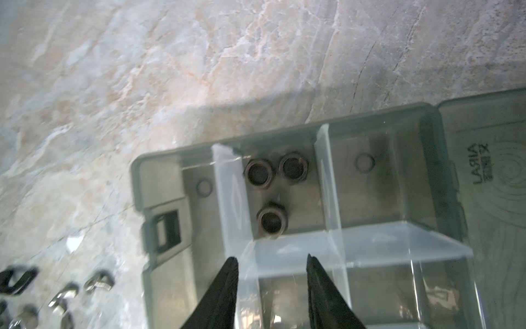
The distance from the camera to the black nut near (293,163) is 148 millimetres.
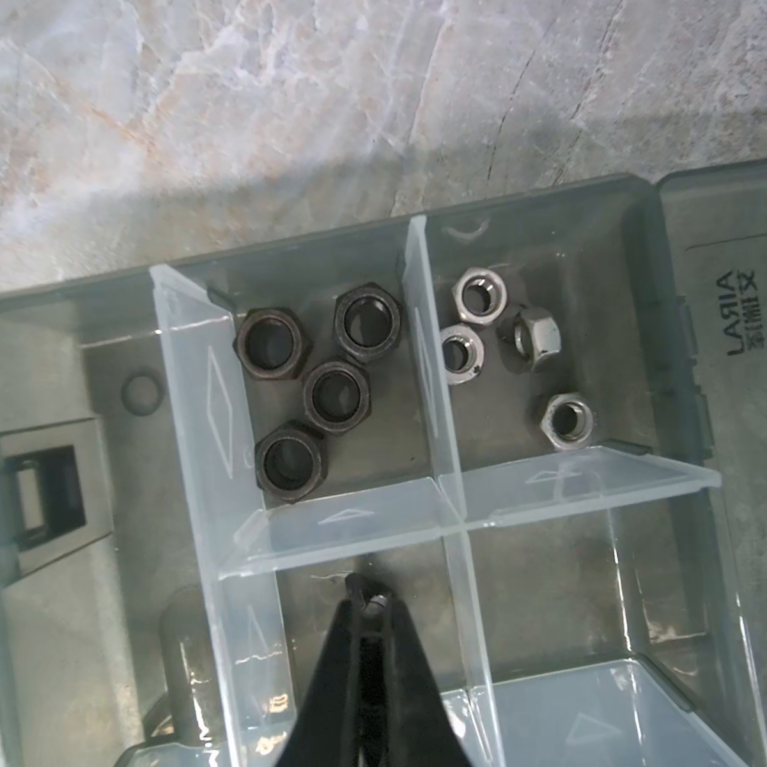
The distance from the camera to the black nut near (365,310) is 152 millimetres.
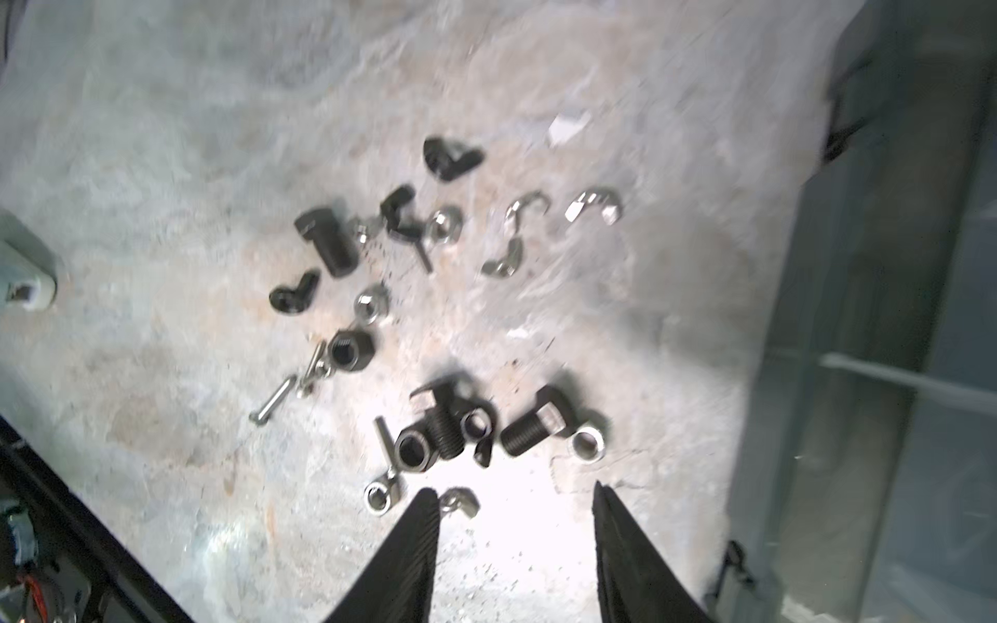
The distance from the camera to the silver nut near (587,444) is 191 millimetres.
